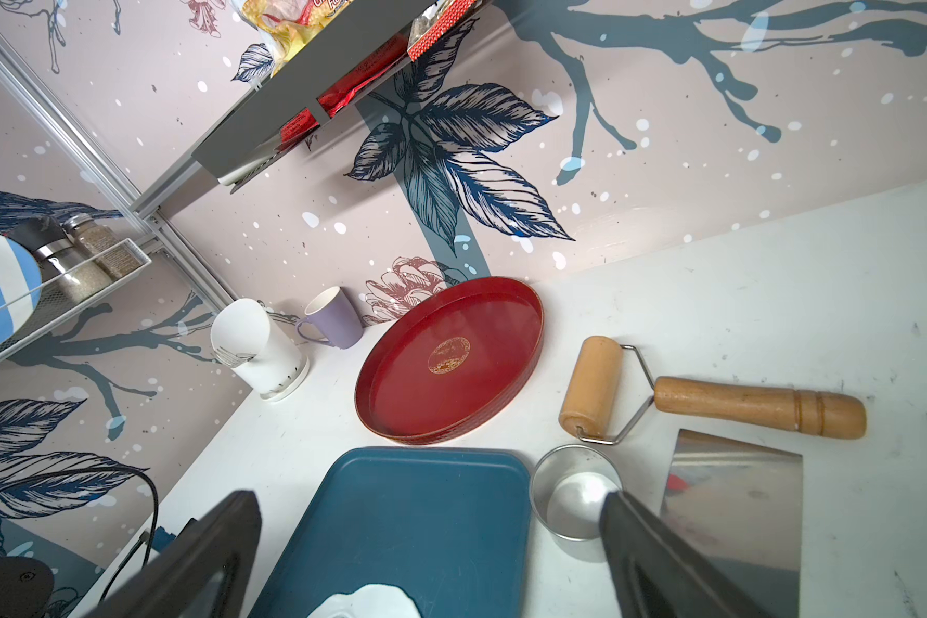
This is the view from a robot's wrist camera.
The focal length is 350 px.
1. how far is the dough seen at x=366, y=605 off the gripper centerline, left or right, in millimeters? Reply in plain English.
The horizontal offset in the image from the tool tip to the dough seen at x=366, y=605 is 56 millimeters to the left.
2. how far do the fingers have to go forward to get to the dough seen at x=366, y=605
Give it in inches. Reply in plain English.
Counting only the direction the gripper points, the dough seen at x=366, y=605 is ahead of the jaw tips by 4.0 inches.
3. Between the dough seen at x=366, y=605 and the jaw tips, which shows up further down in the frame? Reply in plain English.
The dough seen at x=366, y=605 is further down in the frame.
